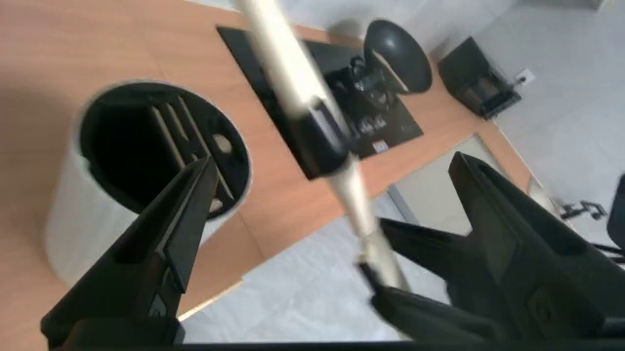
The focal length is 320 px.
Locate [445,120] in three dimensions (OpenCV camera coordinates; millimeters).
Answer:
(536, -238, 1244)

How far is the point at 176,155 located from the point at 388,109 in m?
0.81

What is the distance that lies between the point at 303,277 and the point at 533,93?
1445 millimetres

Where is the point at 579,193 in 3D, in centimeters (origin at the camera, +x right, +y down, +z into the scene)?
(130.8, 6.0, 151.7)

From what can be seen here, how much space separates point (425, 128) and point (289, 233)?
2.492ft

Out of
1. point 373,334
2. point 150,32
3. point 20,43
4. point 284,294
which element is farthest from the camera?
point 373,334

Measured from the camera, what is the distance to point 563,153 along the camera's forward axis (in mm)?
1522

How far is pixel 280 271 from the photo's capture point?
4.717ft

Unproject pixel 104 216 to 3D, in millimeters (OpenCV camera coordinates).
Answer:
(-135, 24, 209)

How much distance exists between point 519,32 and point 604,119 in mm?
557

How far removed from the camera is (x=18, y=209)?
0.30m

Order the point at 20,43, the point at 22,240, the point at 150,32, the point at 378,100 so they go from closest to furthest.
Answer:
the point at 22,240 < the point at 20,43 < the point at 150,32 < the point at 378,100

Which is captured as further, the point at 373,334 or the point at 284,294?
the point at 373,334

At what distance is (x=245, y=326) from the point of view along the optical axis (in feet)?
4.04

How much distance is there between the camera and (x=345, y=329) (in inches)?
62.42

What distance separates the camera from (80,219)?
223 mm

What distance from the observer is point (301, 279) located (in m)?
1.50

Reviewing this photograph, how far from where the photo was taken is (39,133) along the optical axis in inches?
13.71

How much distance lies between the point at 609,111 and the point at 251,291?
176.2 centimetres

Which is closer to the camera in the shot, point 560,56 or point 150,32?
point 150,32

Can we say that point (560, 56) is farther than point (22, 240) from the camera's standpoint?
Yes

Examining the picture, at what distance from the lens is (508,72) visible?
1.59 metres

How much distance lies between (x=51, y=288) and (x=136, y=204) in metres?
0.18
